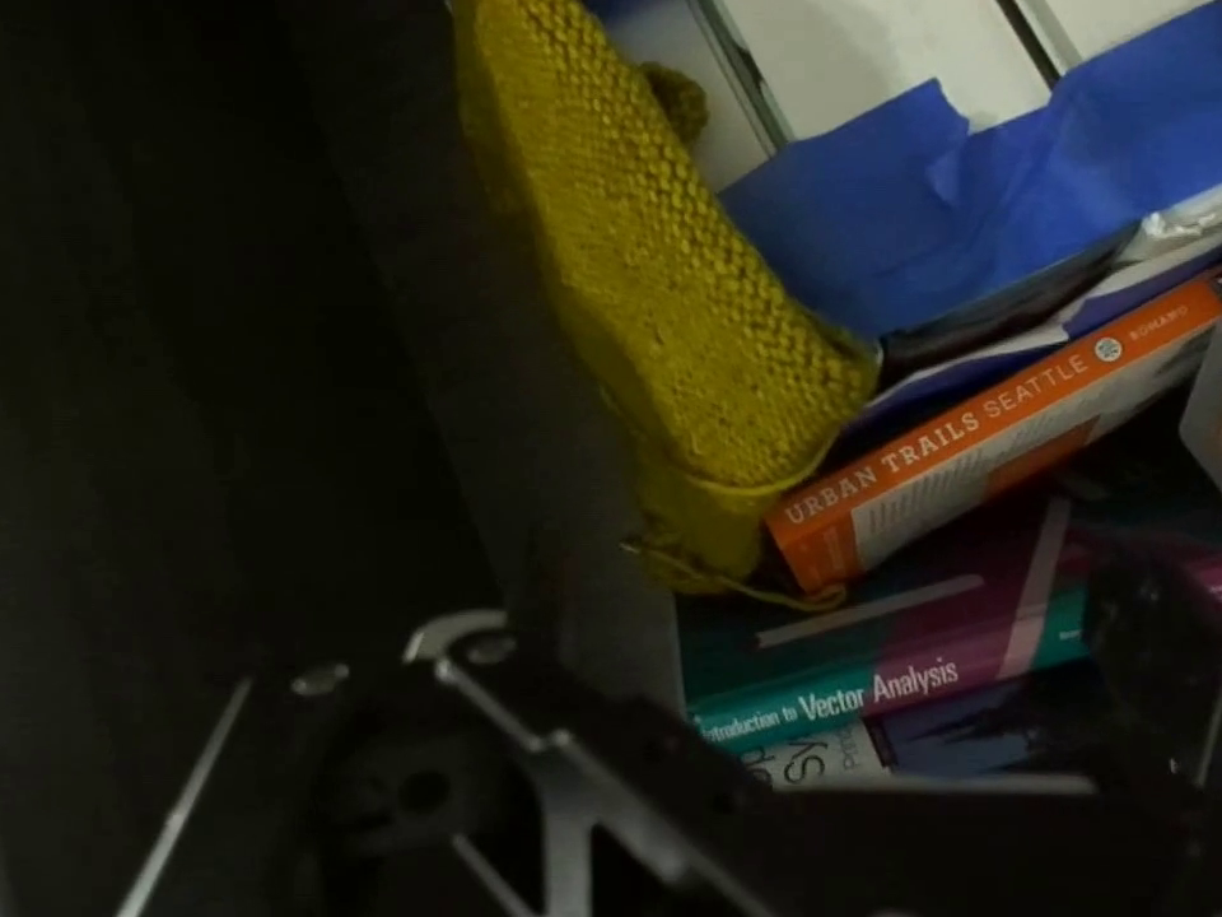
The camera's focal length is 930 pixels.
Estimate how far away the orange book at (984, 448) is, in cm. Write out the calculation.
Actual size ≈ 15.3 cm
Opposite edges: (783, 556), (1212, 326)
Apparent size = √((1212 - 783)² + (556 - 326)²) = 487 px
Distance from the camera = focal length · actual size / apparent size = 930 · 15.3 / 487 = 29.2 cm
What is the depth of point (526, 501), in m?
0.54
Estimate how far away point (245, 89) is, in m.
0.50
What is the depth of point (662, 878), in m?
0.08
